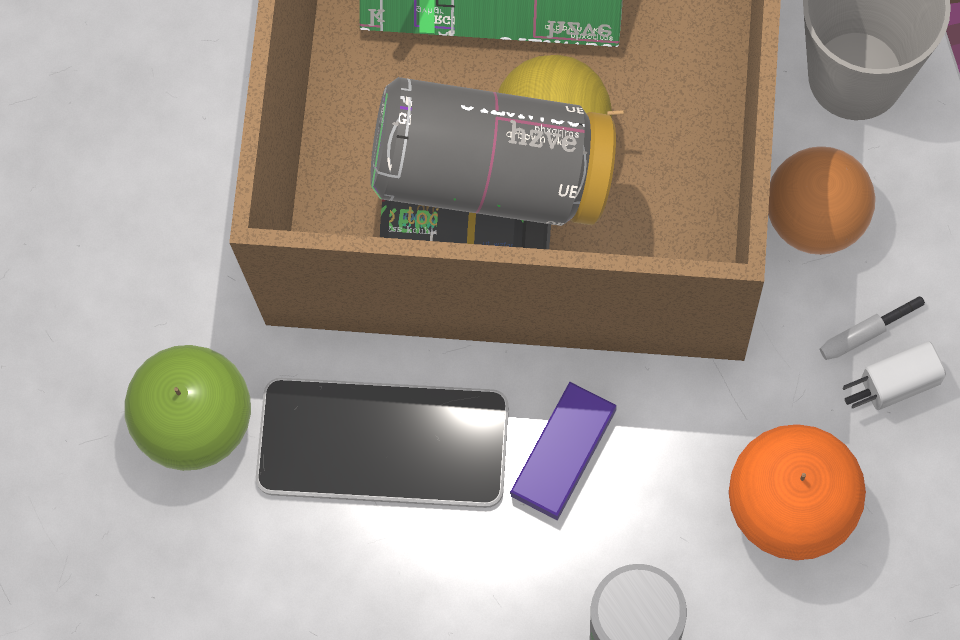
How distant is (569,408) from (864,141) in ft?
0.852

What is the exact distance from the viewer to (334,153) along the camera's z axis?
5.174 feet

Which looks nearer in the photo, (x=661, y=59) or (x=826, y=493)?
(x=826, y=493)

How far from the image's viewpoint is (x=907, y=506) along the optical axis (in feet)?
4.932

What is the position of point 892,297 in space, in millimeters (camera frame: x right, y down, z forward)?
(257, -14, 1540)

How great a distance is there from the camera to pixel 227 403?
4.839 ft

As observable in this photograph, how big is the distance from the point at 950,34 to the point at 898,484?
112.4 centimetres

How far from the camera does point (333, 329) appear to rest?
5.071 ft

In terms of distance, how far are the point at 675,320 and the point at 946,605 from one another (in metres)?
0.240

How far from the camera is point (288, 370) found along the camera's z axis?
5.058 feet

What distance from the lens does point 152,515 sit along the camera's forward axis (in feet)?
4.985

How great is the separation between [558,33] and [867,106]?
0.200 m

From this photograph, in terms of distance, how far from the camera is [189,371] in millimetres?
1473

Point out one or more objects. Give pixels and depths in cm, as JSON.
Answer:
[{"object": "plug", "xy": [866, 330], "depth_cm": 152.2}, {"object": "block", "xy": [563, 451], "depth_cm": 150.3}]

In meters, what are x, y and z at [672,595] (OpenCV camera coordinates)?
(0.106, 0.152, 1.359)

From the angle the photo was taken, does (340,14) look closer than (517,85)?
No

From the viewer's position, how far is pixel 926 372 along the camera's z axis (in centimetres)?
149.5
